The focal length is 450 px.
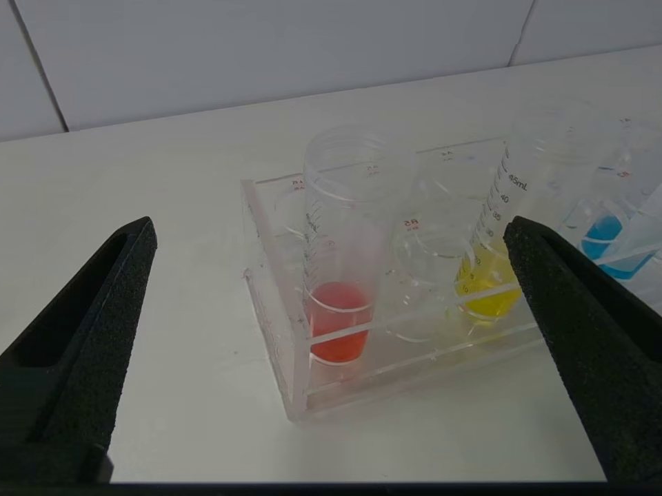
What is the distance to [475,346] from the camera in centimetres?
23.4

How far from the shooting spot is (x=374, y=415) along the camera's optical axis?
20.7 centimetres

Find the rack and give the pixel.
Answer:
(287,330)

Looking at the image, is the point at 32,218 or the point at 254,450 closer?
the point at 254,450

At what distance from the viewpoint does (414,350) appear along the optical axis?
8.94 inches

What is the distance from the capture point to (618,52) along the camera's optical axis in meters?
0.47

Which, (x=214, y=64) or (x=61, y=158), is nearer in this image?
(x=61, y=158)

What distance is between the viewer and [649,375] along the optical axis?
7.5 cm

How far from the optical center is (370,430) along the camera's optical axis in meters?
0.20

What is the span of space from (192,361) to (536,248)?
166mm

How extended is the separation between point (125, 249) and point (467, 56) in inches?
15.62

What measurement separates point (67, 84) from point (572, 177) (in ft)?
1.05

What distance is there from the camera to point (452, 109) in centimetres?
37.8

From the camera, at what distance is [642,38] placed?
0.48m

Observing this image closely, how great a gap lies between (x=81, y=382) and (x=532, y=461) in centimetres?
19.6

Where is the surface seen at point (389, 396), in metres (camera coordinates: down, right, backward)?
(0.070, 0.027, -0.214)

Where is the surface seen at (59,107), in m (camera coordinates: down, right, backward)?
(-0.104, -0.200, -0.310)

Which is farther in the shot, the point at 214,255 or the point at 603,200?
the point at 214,255
